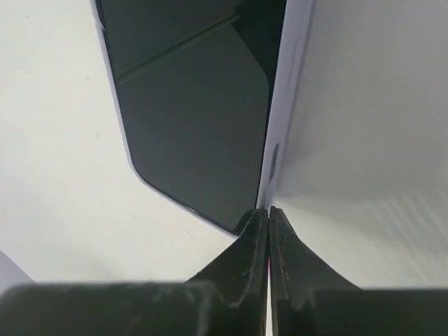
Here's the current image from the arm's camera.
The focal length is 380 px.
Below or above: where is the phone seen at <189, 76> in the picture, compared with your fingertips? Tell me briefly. In the picture, the phone seen at <189, 76> is above the fingertips.
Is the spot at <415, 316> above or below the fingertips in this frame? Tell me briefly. In the frame, the spot at <415, 316> is below the fingertips.
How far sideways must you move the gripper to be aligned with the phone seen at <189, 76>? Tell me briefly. Estimate: 1.1 inches to the left.
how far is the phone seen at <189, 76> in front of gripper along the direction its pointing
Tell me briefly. Approximately 1.2 inches.
